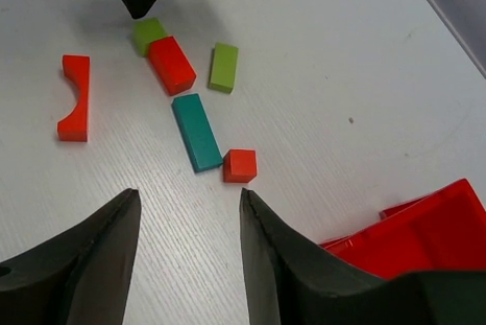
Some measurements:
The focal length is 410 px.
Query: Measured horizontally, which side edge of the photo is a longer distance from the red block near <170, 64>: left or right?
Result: right
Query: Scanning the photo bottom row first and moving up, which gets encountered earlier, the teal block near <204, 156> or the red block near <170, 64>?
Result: the teal block
